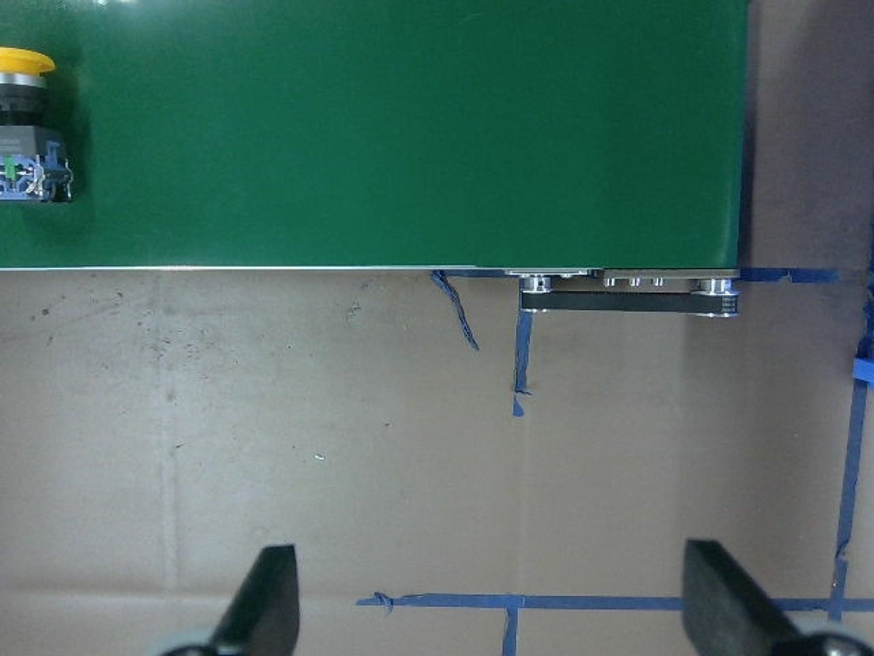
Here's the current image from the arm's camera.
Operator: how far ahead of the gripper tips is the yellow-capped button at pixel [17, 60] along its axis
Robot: 19.1 centimeters.
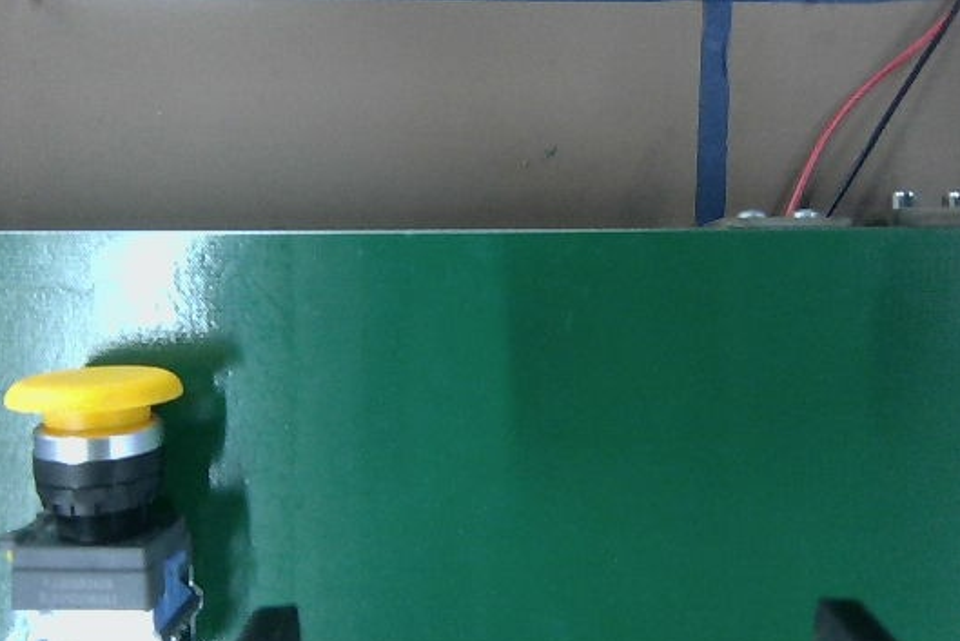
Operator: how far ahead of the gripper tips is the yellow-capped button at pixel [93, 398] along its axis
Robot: 4.9 centimeters.
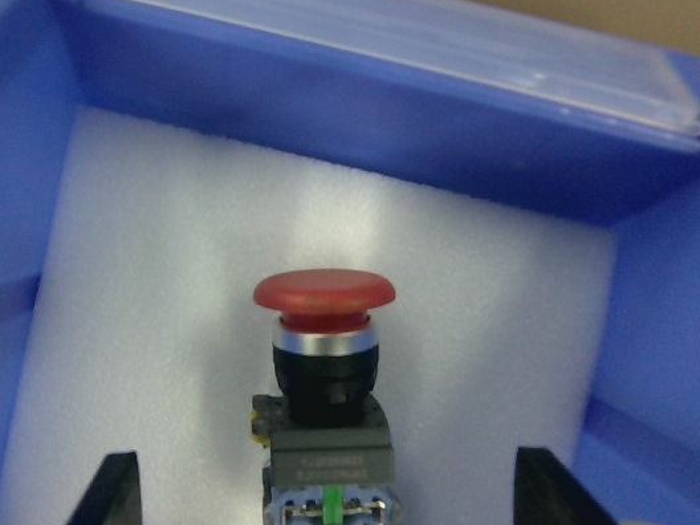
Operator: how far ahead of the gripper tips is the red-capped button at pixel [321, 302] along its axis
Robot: 4.1 centimeters.
